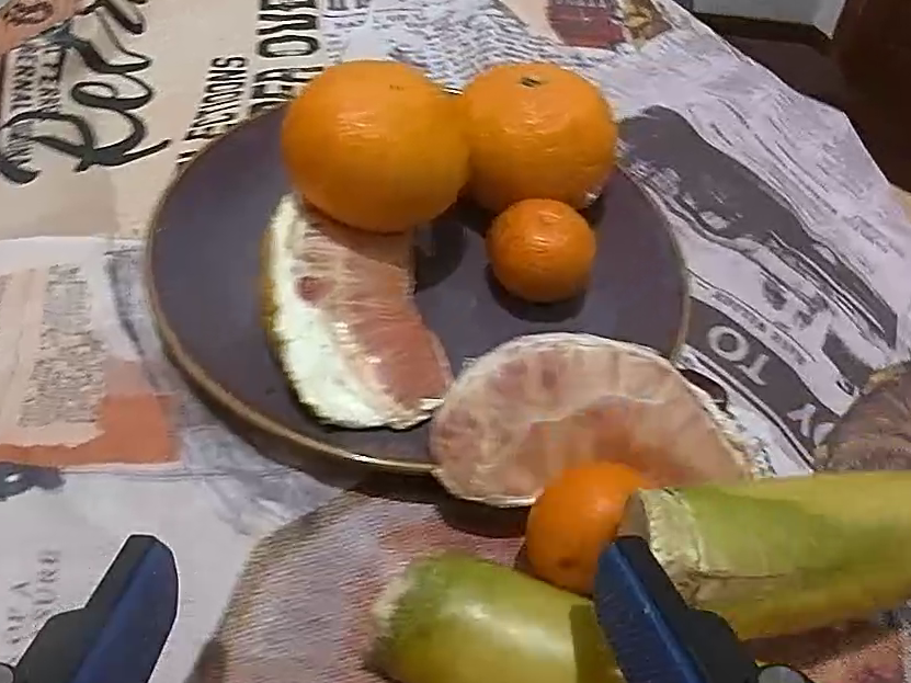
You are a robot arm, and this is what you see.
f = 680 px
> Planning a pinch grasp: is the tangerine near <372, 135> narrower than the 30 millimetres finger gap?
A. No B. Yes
A
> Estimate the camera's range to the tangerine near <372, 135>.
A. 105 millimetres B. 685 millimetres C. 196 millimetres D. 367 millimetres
C
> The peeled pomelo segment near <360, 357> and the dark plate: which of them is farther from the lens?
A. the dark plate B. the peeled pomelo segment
A
